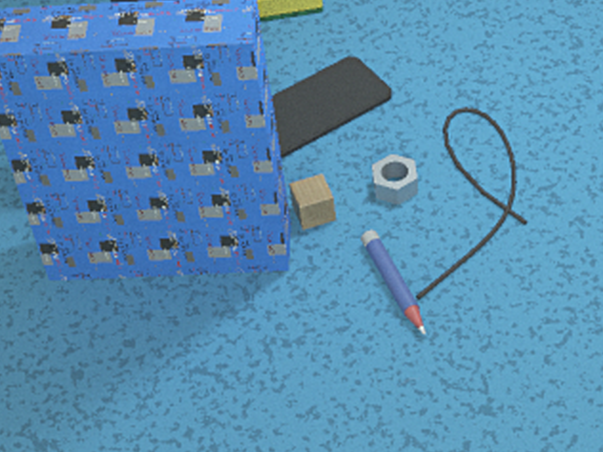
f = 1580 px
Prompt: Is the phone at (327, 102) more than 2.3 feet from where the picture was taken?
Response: yes

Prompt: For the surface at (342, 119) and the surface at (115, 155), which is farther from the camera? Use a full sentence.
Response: In this photo, of the surface at (342, 119) and the surface at (115, 155), the more distant one is the surface at (342, 119).

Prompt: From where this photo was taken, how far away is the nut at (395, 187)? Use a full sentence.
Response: Judging by eye, the nut at (395, 187) is 4.6 feet from the camera.

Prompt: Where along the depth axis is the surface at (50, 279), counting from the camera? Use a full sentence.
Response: Judging by eye, the surface at (50, 279) is 4.6 feet from the camera.

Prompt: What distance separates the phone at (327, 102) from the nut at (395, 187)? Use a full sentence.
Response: distance from the phone at (327, 102) to the nut at (395, 187) is roughly 0.5 feet

